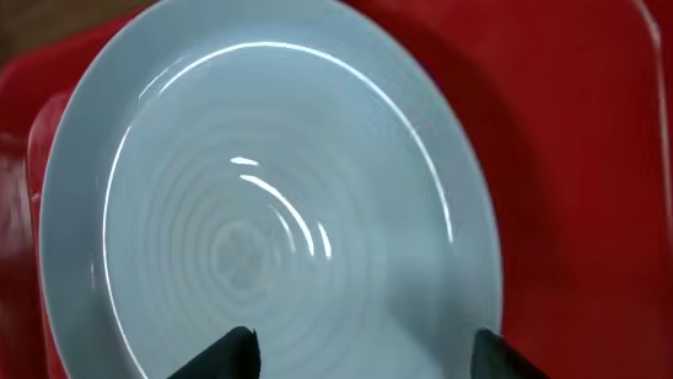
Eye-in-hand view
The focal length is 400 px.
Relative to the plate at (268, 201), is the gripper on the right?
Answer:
Yes
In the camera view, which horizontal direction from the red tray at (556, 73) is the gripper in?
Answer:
Left
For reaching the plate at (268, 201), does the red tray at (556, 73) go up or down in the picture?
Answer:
Down
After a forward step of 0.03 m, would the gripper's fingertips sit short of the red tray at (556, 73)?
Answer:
Yes
